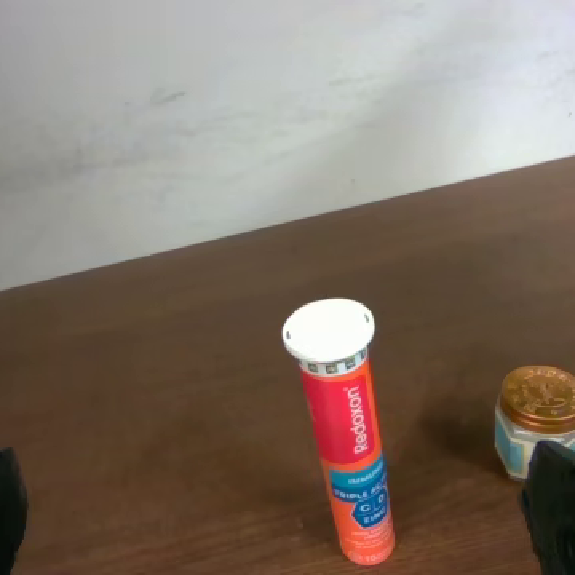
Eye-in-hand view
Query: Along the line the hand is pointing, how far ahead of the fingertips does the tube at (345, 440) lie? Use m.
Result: 0.081 meters.
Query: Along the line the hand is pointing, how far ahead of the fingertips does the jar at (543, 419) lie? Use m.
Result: 0.116 meters.
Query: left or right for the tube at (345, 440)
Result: Right.
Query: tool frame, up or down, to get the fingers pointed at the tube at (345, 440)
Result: Down.
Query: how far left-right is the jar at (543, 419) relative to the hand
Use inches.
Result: 4.8 inches right.
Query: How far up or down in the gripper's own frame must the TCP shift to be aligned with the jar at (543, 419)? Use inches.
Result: 3.4 inches down.
